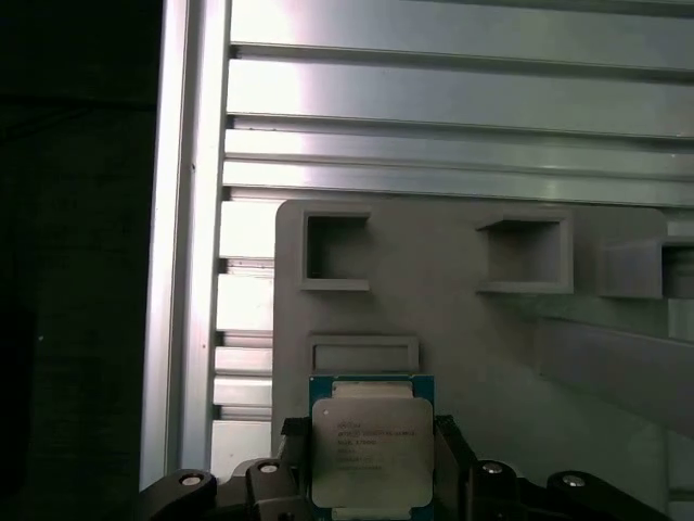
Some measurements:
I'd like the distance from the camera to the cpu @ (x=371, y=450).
5.8 inches
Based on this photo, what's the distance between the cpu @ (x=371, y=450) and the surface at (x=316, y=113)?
7.0 inches
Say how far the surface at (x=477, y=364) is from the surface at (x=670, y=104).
7.4 inches
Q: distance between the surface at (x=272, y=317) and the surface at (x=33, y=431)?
44.9 inches
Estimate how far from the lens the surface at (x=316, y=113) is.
9.5 inches
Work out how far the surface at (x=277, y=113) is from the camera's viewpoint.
9.4 inches
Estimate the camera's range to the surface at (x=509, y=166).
9.6 inches
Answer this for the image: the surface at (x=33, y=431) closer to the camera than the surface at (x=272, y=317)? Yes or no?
no
